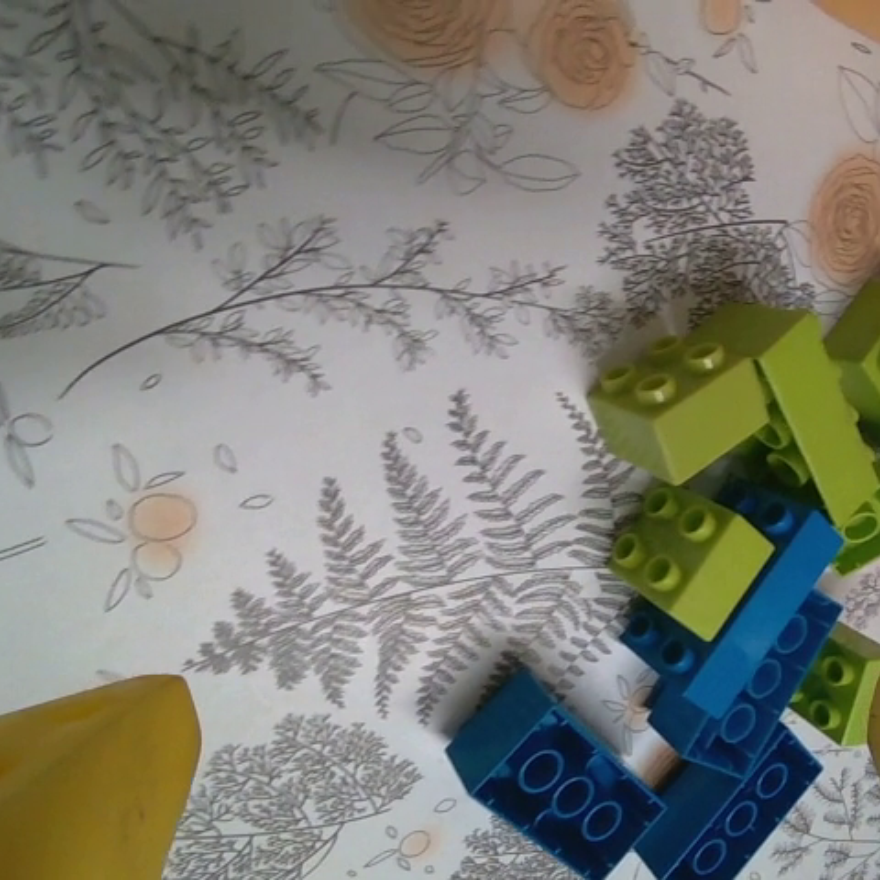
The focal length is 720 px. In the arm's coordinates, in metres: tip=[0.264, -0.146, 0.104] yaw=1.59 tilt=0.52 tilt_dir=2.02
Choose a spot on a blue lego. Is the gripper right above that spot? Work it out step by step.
Blue lego: at (523, 756)
Going straight down, the gripper lands at: (356, 505)
Offset right in the picture: about 0.035 m
Offset up in the picture: about -0.072 m
Picture right, in the arm's axes = (cos(yaw), sin(yaw)) = (cos(1.59), sin(1.59)) = (-0.019, 1.000)
Picture up, in the arm's axes = (-sin(yaw), cos(yaw)) = (-1.000, -0.019)
Move = offset right * picture right + offset up * picture up = 0.035 * (-0.019, 1.000) + (-0.072) * (-1.000, -0.019) = (0.071, 0.036) m
New position = tip + move = (0.264, -0.146) + (0.071, 0.036) = (0.335, -0.110) m
Distance to move = sqrt(0.071^2 + 0.036^2) = 0.080 m
Lined up (within 0.02 m)? 0.080 >= 0.02, so no
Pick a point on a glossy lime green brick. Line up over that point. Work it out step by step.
Glossy lime green brick: at (690, 554)
Going straight down, the gripper lands at: (356, 505)
Offset right in the picture: about 0.081 m
Offset up in the picture: about -0.020 m
Picture right, in the arm's axes = (cos(yaw), sin(yaw)) = (cos(1.59), sin(1.59)) = (-0.019, 1.000)
Picture up, in the arm's axes = (-sin(yaw), cos(yaw)) = (-1.000, -0.019)
Move = offset right * picture right + offset up * picture up = 0.081 * (-0.019, 1.000) + (-0.020) * (-1.000, -0.019) = (0.018, 0.081) m
New position = tip + move = (0.264, -0.146) + (0.018, 0.081) = (0.282, -0.065) m
Distance to move = sqrt(0.018^2 + 0.081^2) = 0.083 m
Lined up to begin with (within 0.02 m)? 0.083 >= 0.02, so no
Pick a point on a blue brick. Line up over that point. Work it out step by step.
Blue brick: at (703, 670)
Going straight down, the gripper lands at: (356, 505)
Offset right in the picture: about 0.083 m
Offset up in the picture: about -0.053 m
Picture right, in the arm's axes = (cos(yaw), sin(yaw)) = (cos(1.59), sin(1.59)) = (-0.019, 1.000)
Picture up, in the arm's axes = (-sin(yaw), cos(yaw)) = (-1.000, -0.019)
Move = offset right * picture right + offset up * picture up = 0.083 * (-0.019, 1.000) + (-0.053) * (-1.000, -0.019) = (0.051, 0.084) m
New position = tip + move = (0.264, -0.146) + (0.051, 0.084) = (0.315, -0.062) m
Distance to move = sqrt(0.051^2 + 0.084^2) = 0.098 m
Lined up to begin with (within 0.02 m)? 0.098 >= 0.02, so no
